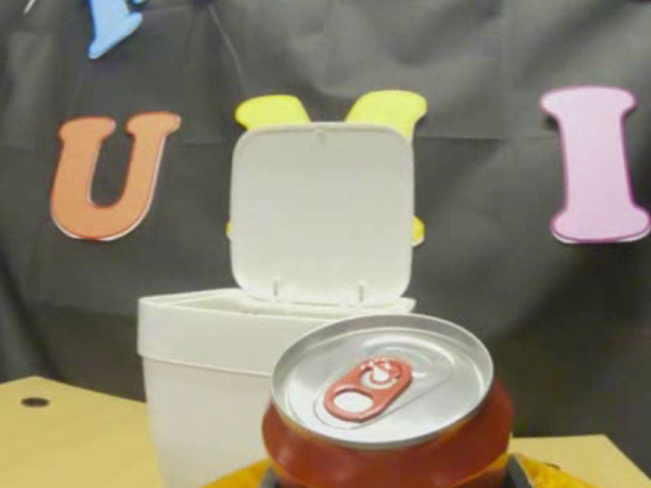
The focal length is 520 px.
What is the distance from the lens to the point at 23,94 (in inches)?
41.15

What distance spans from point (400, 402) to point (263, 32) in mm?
1003

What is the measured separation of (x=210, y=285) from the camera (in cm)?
91.4

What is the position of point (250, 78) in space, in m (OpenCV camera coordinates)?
(-0.155, -0.364, 0.945)

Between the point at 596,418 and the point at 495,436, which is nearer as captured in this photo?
the point at 495,436

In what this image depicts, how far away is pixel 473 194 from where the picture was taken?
2.625ft

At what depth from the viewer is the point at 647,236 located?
69.0 cm

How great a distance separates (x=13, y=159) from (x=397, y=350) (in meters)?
1.204

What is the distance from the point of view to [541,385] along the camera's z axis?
2.456ft

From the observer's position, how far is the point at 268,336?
32.4cm

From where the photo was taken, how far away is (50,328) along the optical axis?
99.5 centimetres

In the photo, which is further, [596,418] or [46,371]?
[46,371]

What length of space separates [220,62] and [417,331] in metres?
0.976

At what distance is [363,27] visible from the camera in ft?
2.967

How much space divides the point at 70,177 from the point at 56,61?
36.6 cm

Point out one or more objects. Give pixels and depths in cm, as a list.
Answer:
- garbage bin (199,371): 33.9 cm

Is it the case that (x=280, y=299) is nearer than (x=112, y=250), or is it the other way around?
(x=280, y=299)

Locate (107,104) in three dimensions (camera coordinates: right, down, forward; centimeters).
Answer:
(-49.3, -34.4, 101.9)
